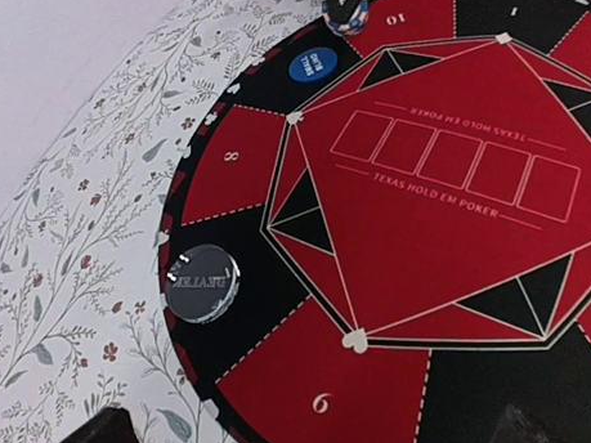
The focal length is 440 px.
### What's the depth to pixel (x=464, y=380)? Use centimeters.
22.3

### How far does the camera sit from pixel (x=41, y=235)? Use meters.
0.441

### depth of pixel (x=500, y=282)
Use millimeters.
243

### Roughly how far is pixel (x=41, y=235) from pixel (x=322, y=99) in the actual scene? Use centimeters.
34.0

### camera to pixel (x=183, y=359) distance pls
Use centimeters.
29.6

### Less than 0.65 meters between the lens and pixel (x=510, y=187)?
Yes

